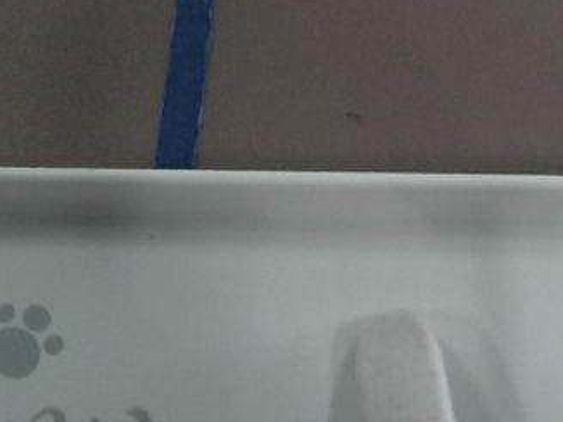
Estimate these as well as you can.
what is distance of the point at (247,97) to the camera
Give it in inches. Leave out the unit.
7.5
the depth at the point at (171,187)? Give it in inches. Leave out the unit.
7.0
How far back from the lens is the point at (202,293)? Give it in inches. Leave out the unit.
7.1
